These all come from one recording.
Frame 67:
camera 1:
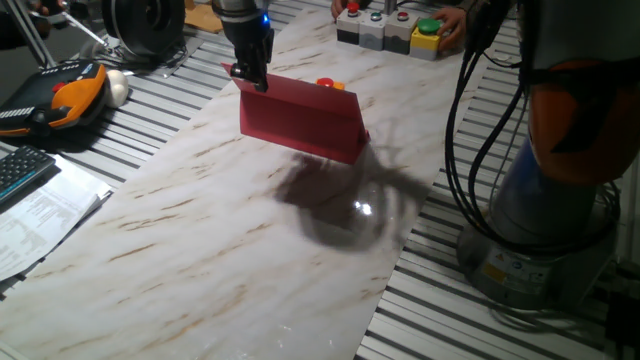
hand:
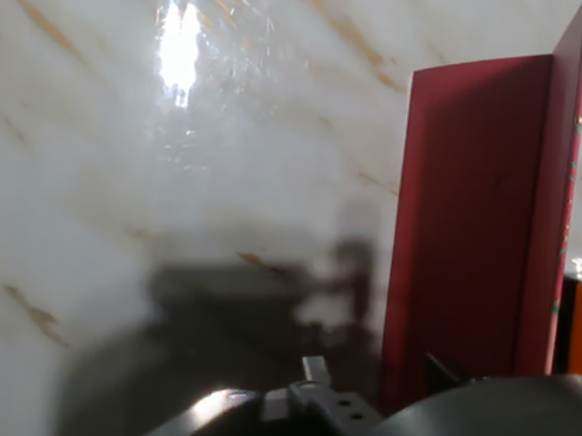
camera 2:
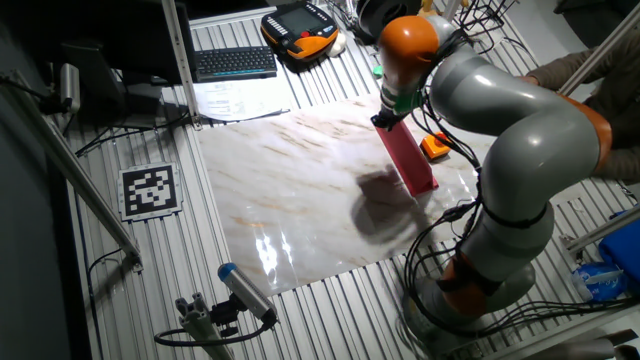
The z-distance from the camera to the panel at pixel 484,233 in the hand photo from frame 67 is 36.7 cm.
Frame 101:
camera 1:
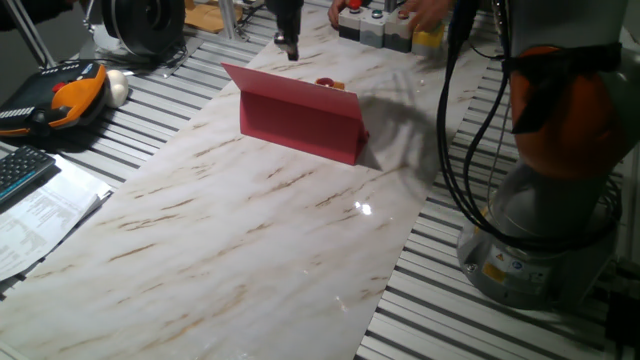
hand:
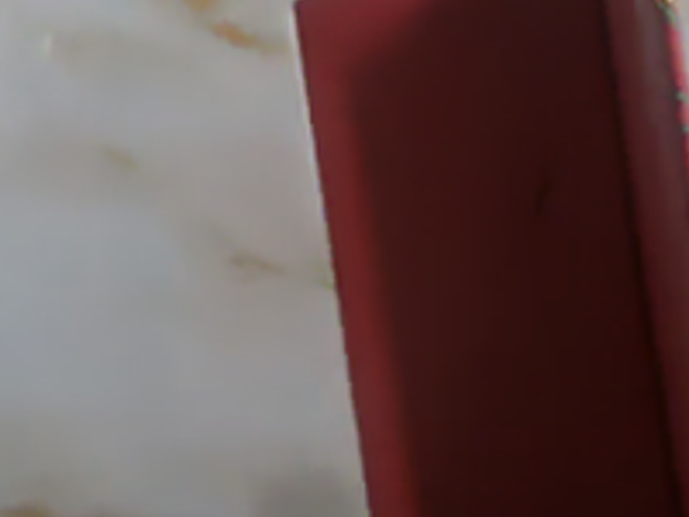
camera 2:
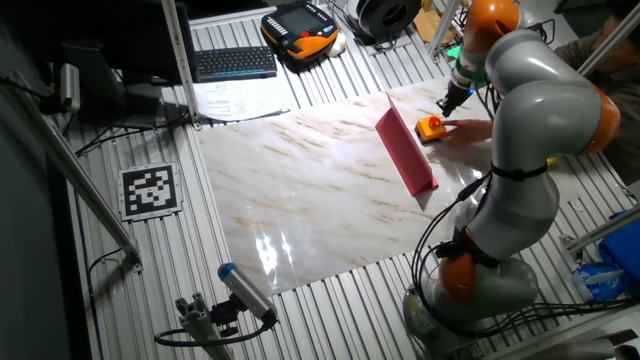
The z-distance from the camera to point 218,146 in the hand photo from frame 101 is 43.3 cm.
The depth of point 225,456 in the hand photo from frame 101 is 43.0 cm.
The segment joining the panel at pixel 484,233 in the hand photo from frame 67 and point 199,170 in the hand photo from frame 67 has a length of 17.7 cm.
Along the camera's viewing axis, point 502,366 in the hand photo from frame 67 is 35.5 cm out.
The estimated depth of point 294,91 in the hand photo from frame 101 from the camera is 44.1 cm.
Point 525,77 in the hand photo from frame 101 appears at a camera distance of 37.4 cm.
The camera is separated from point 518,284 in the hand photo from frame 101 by 38.6 cm.
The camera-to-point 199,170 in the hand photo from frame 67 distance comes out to 41.1 cm.
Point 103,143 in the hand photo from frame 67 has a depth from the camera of 40.0 cm.
